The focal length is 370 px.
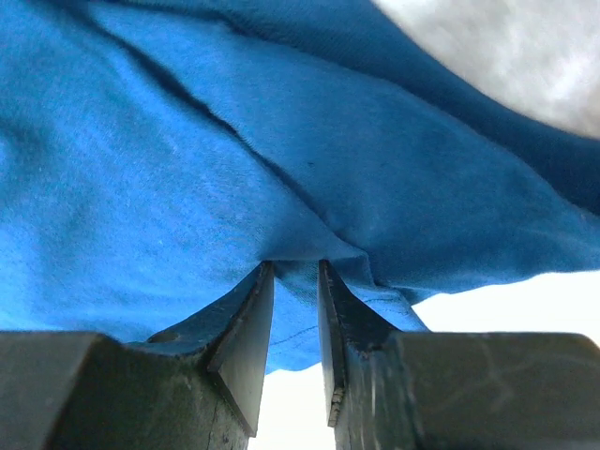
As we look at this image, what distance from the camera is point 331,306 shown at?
0.318 ft

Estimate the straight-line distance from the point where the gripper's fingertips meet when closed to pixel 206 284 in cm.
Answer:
3.8

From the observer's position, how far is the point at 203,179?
124 mm

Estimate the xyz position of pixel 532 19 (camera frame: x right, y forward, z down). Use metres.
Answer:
(0.049, 0.080, -0.045)

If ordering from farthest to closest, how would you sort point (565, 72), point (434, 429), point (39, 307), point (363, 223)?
point (39, 307), point (363, 223), point (565, 72), point (434, 429)

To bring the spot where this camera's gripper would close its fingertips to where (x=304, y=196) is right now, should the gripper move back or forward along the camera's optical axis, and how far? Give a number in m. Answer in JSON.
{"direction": "back", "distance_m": 0.024}

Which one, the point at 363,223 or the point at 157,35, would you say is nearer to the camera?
the point at 157,35

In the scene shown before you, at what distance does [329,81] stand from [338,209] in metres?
0.044

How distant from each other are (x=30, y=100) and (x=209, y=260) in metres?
0.077

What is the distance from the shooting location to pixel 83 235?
0.141 m

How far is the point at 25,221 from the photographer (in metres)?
0.135

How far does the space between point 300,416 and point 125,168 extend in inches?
10.10

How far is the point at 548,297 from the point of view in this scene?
15.3 centimetres

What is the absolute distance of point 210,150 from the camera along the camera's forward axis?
0.116 metres

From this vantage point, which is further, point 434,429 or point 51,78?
point 51,78

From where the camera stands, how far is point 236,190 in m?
0.124

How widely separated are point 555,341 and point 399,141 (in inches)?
3.33

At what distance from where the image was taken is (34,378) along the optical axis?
0.032m

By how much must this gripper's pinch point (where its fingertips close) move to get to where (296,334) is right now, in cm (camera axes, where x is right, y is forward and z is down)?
(0.0, 2.5, 3.4)

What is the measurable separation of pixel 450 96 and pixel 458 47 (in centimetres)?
1.4

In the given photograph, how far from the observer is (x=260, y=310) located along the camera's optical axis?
11.8 centimetres

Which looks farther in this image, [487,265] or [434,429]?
[487,265]

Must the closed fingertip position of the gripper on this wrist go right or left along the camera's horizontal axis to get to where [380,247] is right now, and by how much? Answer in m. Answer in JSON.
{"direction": "right", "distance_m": 0.032}

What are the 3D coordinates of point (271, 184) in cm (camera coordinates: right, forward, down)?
(-1.2, 12.1, -1.3)

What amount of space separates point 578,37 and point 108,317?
202 millimetres

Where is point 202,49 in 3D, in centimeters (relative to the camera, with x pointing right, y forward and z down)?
(-2.9, 9.9, -4.7)

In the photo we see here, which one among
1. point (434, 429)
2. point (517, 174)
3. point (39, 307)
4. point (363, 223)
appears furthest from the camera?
point (39, 307)
